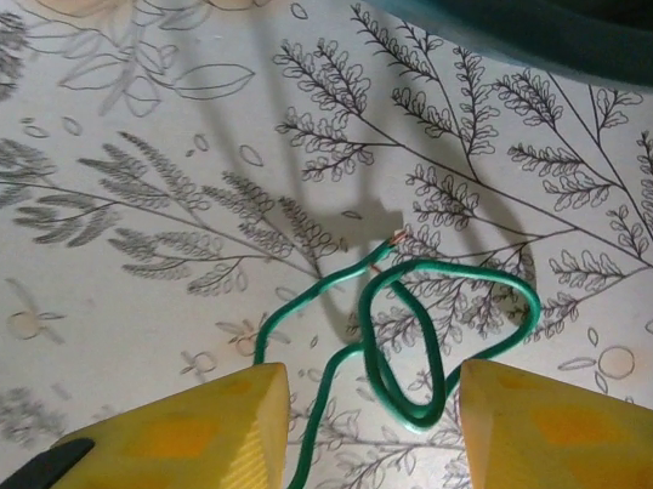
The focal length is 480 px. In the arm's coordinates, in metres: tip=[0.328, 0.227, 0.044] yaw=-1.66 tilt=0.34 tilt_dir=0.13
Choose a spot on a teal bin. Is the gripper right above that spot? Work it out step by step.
Teal bin: pixel (625, 0)
Where the gripper would land: (380, 341)
Error right in the picture: about 0.055 m
Error up in the picture: about 0.079 m
Picture right, in the arm's axes = (cos(yaw), sin(yaw)) = (cos(-1.66), sin(-1.66)) = (-0.089, -0.996)
Picture up, in the arm's axes = (-sin(yaw), cos(yaw)) = (0.996, -0.089)
Move = error right * picture right + error up * picture up = 0.055 * (-0.089, -0.996) + 0.079 * (0.996, -0.089) = (0.074, -0.062) m
Goal = tip + move = (0.328, 0.227) + (0.074, -0.062) = (0.402, 0.165) m
Distance to move = sqrt(0.074^2 + (-0.062)^2) = 0.097 m
Lined up (within 0.02 m)? 0.097 >= 0.02, so no
